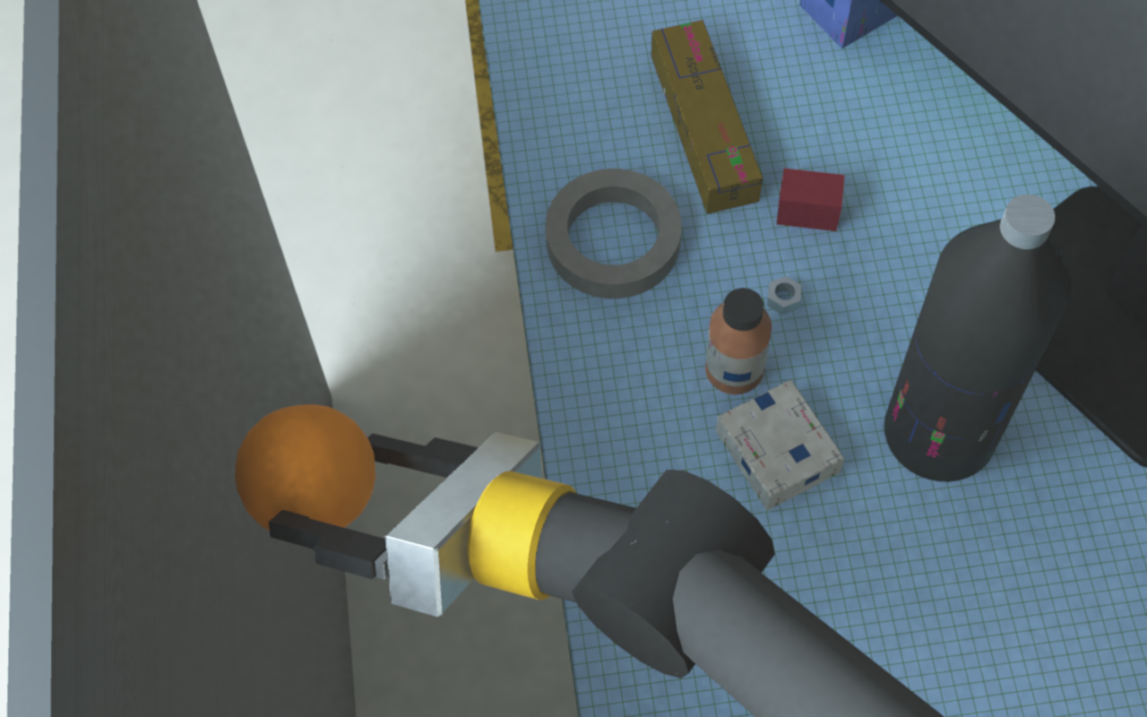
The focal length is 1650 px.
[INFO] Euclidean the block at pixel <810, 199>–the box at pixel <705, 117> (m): 0.12
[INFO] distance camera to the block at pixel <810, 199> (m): 1.34
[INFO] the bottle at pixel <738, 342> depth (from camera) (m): 1.24
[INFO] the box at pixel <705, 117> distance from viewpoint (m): 1.38
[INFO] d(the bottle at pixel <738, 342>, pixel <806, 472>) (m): 0.11
